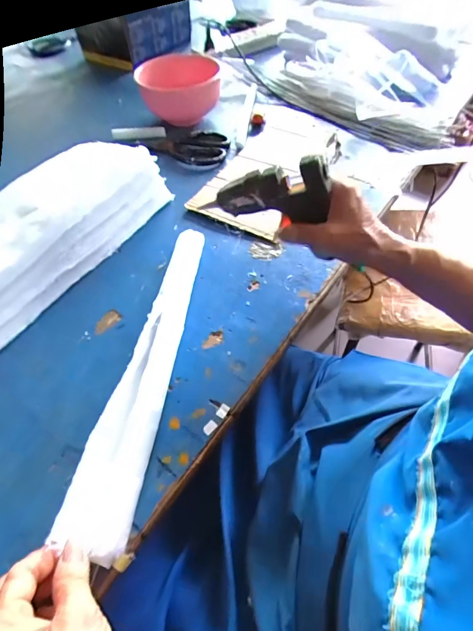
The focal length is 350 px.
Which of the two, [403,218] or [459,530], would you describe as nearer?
[459,530]

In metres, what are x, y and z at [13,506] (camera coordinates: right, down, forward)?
(-0.180, 0.154, 0.284)

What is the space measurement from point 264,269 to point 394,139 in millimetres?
352

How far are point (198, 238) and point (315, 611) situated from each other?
373 millimetres

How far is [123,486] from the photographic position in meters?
0.268

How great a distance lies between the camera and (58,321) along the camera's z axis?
0.387 meters

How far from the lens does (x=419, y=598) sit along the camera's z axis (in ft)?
0.493

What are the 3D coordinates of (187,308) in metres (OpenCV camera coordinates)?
(-0.054, -0.008, 0.384)

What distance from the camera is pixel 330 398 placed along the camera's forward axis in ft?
1.384

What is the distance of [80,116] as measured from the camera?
27.59 inches

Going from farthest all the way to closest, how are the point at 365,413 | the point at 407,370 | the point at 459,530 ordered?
1. the point at 407,370
2. the point at 365,413
3. the point at 459,530

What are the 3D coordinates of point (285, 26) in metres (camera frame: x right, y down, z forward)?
(0.111, -0.653, 0.795)

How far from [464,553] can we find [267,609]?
8.05 inches

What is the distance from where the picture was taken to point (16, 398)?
0.332 m

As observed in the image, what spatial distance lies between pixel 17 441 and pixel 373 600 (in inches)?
11.80

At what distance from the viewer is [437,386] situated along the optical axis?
1.281 ft

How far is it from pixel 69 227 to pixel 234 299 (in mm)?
201

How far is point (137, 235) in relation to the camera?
1.568ft

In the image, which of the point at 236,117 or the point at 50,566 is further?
the point at 236,117

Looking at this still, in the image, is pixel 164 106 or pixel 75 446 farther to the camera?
pixel 164 106

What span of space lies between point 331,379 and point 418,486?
0.829 feet

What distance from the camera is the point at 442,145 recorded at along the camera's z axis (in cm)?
55.6

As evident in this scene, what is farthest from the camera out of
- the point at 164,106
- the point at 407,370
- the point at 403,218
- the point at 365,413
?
the point at 403,218
